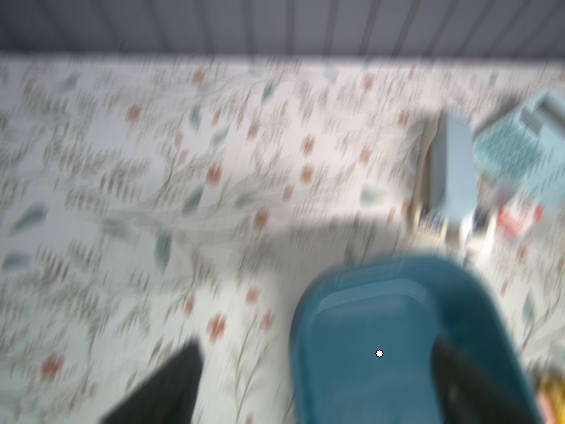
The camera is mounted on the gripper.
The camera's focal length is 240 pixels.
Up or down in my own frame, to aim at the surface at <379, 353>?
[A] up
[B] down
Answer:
B
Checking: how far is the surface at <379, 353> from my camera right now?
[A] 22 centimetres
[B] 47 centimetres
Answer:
A
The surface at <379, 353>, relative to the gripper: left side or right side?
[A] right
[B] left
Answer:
A
